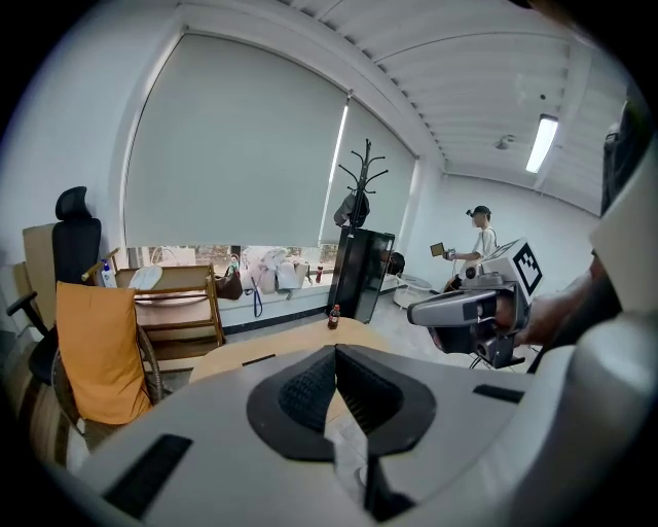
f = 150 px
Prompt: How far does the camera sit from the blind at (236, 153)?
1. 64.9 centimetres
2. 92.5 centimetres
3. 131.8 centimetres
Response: 2.

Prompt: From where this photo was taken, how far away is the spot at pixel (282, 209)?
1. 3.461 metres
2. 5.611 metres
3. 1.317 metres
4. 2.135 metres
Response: 3.

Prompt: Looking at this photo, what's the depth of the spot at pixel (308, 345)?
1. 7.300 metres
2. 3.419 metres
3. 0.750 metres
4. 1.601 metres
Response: 3.

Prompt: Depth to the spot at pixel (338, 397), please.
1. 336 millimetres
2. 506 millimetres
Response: 2.

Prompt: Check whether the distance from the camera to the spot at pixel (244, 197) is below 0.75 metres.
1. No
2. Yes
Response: 1.

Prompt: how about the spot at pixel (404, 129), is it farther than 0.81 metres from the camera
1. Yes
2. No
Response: 1.

